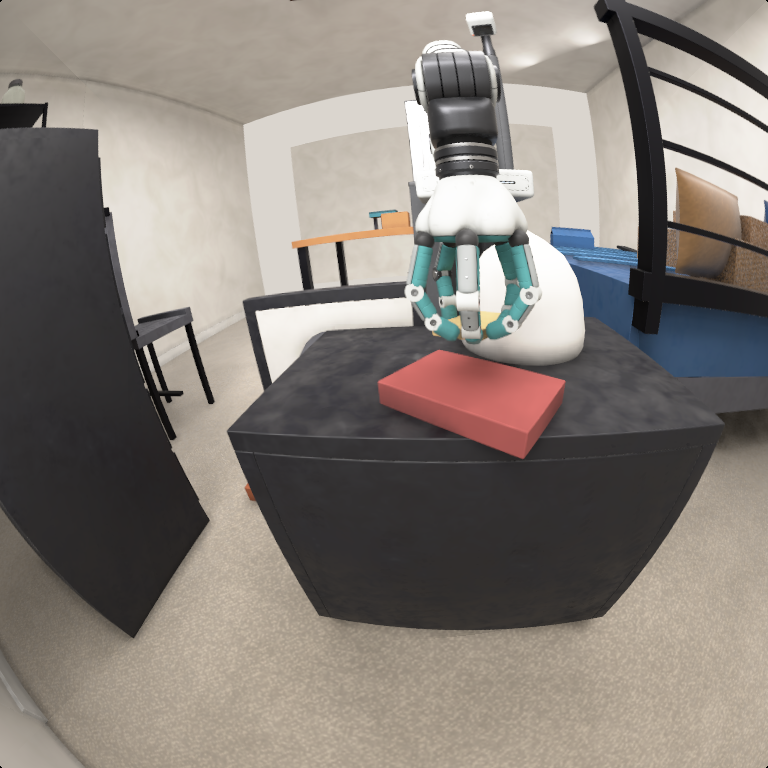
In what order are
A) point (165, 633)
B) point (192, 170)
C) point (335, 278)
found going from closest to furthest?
1. point (165, 633)
2. point (192, 170)
3. point (335, 278)

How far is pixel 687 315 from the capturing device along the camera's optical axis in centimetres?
52.8

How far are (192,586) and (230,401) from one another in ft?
3.804

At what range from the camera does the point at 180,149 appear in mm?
2264

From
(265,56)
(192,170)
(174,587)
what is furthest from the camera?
(192,170)

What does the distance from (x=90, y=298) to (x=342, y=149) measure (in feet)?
18.484

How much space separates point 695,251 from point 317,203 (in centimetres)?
572.3

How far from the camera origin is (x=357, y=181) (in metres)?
4.847

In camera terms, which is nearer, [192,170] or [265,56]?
[265,56]

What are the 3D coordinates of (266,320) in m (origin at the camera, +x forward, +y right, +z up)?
(0.710, -0.271, 0.146)

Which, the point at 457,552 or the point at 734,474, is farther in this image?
the point at 734,474

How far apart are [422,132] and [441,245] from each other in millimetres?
856

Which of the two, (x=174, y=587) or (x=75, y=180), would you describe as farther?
(x=174, y=587)

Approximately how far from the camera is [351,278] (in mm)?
5669

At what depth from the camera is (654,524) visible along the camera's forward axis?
0.322m

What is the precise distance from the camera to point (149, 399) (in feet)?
2.296

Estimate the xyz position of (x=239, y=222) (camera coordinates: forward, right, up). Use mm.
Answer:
(3513, -1833, 2048)

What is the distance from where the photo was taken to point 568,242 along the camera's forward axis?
5.210 feet

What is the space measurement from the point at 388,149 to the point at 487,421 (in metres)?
5.805

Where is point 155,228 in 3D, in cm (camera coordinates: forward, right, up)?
(222.1, -207.7, 141.3)

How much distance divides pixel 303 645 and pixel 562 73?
4.712m

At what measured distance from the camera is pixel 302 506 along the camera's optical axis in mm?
394

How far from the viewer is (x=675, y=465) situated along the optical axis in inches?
10.89
